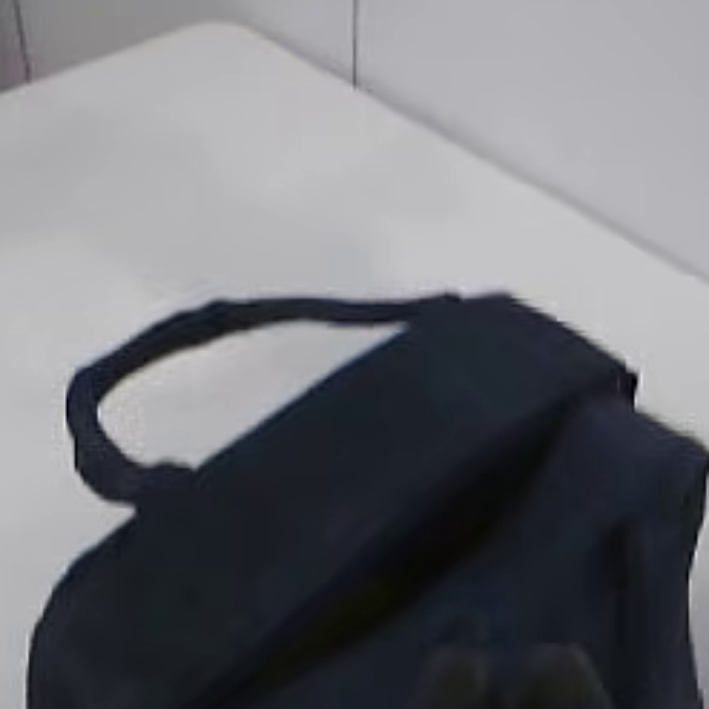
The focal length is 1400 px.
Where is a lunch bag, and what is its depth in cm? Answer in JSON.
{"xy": [314, 564], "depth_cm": 39.3}
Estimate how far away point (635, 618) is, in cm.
44.1
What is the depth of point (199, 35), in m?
1.002
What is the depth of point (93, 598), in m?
0.379
